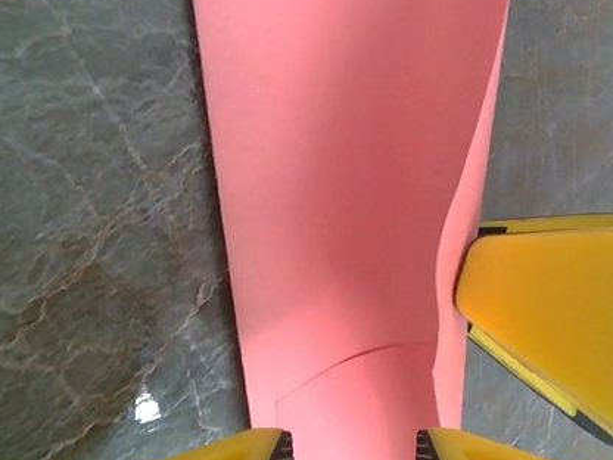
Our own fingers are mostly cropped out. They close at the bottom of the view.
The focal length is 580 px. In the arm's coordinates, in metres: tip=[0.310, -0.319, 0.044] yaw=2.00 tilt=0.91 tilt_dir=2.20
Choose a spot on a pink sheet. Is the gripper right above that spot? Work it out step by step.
Pink sheet: at (351, 0)
Where the gripper would land: (232, 391)
Error right in the picture: about 0.031 m
Error up in the picture: about 0.072 m
Picture right, in the arm's axes = (cos(yaw), sin(yaw)) = (cos(2.00), sin(2.00)) = (-0.416, 0.909)
Picture up, in the arm's axes = (-sin(yaw), cos(yaw)) = (-0.909, -0.416)
Move = error right * picture right + error up * picture up = 0.031 * (-0.416, 0.909) + 0.072 * (-0.909, -0.416) = (-0.078, -0.002) m
Target = tip + move = (0.310, -0.319) + (-0.078, -0.002) = (0.232, -0.321) m
Distance to move = sqrt((-0.078)^2 + (-0.002)^2) = 0.078 m
Lined up (within 0.02 m)? 0.078 >= 0.02, so no
